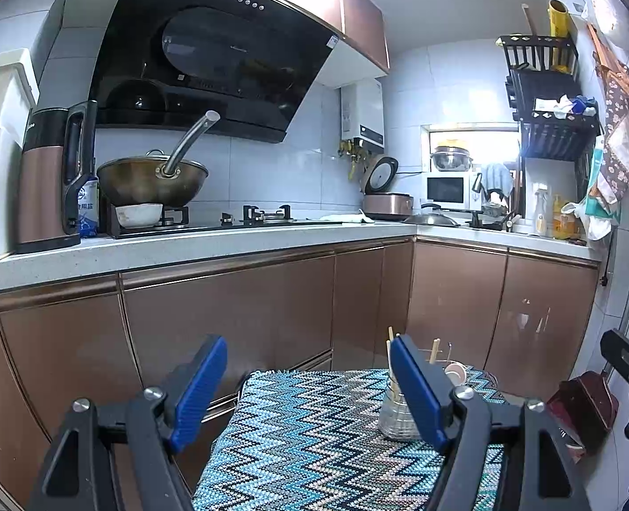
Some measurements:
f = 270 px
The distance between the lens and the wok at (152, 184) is 53.3 cm.
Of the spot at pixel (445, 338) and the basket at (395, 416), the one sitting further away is the spot at pixel (445, 338).
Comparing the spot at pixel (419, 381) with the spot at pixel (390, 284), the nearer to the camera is the spot at pixel (419, 381).
